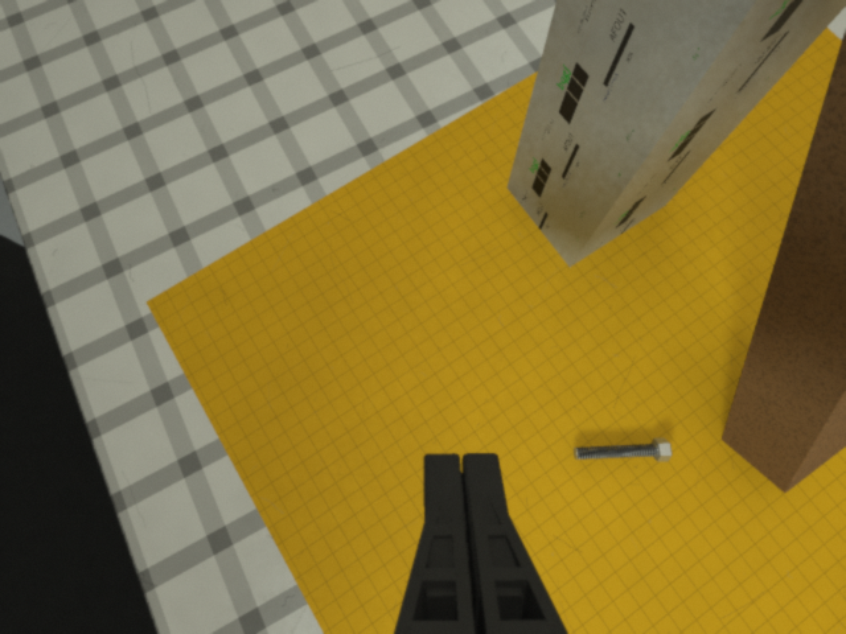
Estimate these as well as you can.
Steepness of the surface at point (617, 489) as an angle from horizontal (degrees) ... 0
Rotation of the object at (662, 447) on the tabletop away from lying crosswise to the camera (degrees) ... 2
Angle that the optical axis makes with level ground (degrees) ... 74
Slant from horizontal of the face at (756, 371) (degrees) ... 90
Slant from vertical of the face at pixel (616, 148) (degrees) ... 0
